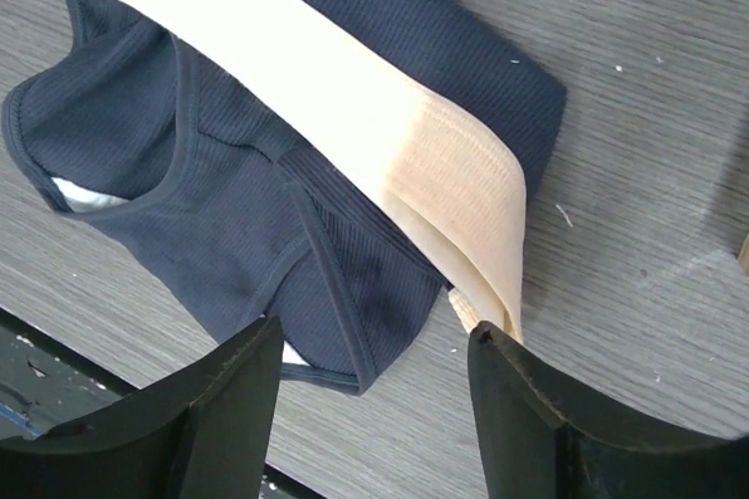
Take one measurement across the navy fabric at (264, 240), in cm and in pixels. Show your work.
Physical size ≈ 18.2 cm
Opposite edges: (50, 69), (402, 350)
Size in pixels = √((402 − 50)² + (350 − 69)²) = 450 px
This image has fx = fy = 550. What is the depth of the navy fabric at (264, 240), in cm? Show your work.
Depth = focal length × physical size ÷ size in pixels = 550 × 18.2 ÷ 450 = 22.2 cm
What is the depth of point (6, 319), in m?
0.316
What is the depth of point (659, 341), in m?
0.194
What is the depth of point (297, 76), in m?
0.187
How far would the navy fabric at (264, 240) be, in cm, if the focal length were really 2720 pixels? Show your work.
Depth = focal length × physical size ÷ size in pixels = 2720 × 18.2 ÷ 450 = 110.0 cm
